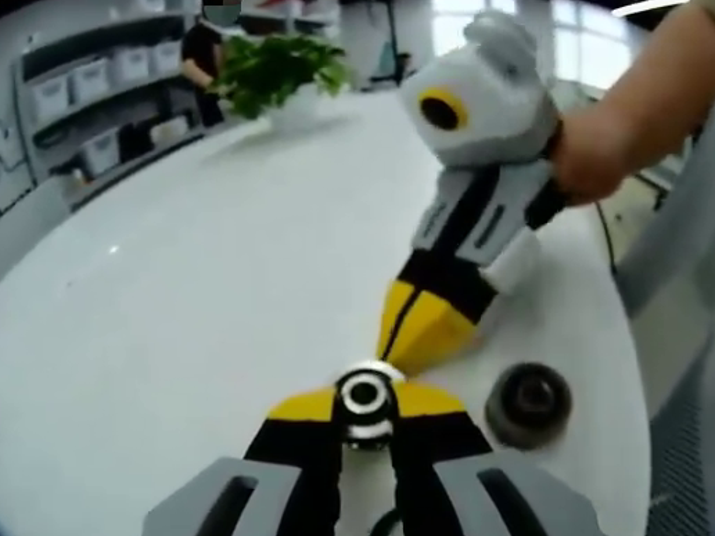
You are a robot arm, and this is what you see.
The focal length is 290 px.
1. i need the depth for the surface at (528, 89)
Roughly 10.4cm.
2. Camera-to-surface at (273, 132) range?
Close to 77.7cm.
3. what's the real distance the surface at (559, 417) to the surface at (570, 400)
It comes to 1.1cm.
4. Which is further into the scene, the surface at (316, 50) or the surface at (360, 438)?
The surface at (316, 50) is the more distant one.
